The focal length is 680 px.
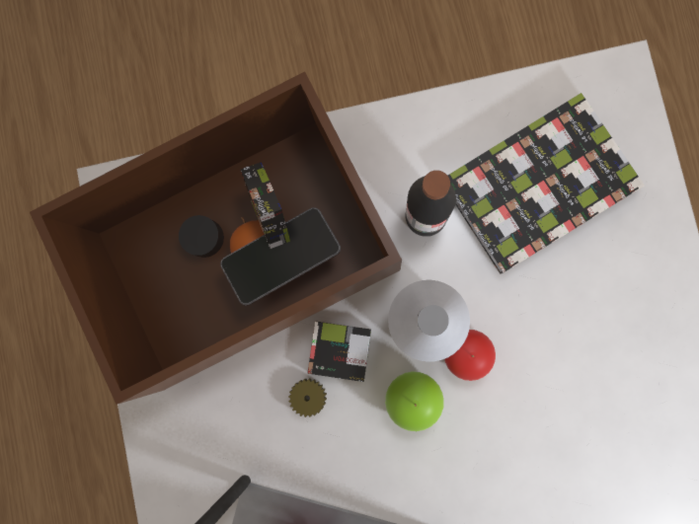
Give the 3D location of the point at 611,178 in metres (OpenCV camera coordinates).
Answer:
(0.361, -0.116, 0.938)

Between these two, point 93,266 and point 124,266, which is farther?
point 124,266

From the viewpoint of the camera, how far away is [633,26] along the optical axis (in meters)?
1.754

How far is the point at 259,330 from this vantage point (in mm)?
810

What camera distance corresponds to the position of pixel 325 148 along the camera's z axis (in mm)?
995

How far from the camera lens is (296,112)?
36.27 inches

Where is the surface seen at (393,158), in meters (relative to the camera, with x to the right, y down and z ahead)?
(0.064, -0.151, 0.990)

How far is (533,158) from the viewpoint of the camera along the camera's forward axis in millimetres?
947

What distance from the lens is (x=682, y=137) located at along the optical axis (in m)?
1.721

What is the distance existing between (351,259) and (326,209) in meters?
0.081

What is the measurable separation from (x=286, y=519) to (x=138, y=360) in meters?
0.297

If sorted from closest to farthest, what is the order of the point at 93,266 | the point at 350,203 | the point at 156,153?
the point at 156,153, the point at 93,266, the point at 350,203

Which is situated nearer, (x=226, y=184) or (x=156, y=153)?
(x=156, y=153)

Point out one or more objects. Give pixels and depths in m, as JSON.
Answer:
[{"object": "box", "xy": [339, 351], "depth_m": 0.947}, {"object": "gear", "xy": [301, 400], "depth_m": 0.947}, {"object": "book", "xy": [542, 183], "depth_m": 0.943}]

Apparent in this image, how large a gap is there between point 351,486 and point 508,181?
477 mm

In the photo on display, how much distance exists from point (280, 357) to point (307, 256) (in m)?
0.168

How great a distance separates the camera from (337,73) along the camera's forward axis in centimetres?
179.2

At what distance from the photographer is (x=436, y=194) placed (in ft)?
2.457
